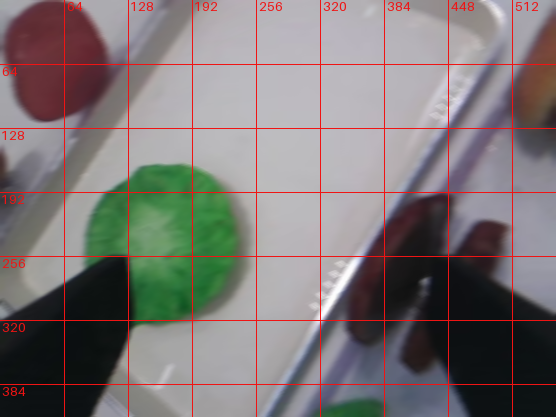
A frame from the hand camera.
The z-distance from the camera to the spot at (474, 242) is 20.6 centimeters.
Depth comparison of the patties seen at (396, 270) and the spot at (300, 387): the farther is the spot at (300, 387).
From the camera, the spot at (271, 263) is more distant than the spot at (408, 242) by 10.2 centimeters.
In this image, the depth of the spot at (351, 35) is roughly 33.3 centimeters.
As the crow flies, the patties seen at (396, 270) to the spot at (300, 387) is 12.9 centimeters.
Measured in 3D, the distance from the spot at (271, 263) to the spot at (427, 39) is 20.0 centimeters.
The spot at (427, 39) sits 31.4 centimeters from the camera.
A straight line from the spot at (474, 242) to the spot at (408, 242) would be 3.2 centimeters long.
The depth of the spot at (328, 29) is 33.9 centimeters.
